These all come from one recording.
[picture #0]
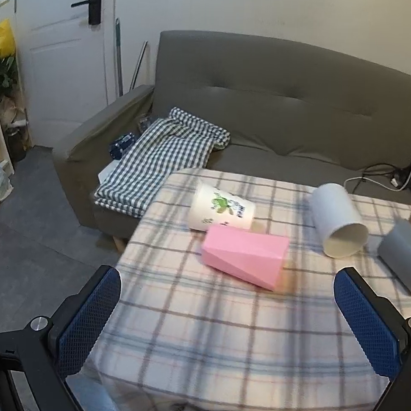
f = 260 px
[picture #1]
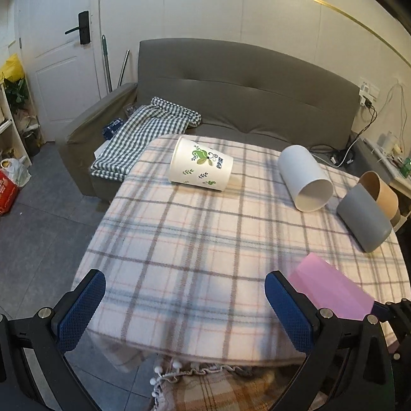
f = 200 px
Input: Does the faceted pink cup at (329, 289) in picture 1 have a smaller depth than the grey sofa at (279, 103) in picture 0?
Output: yes
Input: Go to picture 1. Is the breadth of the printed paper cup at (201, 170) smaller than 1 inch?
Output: no
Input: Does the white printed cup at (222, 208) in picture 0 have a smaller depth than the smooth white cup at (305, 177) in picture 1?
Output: no
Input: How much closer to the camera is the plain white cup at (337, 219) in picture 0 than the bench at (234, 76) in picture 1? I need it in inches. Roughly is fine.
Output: 15
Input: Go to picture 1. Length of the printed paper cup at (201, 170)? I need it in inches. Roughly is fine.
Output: 3
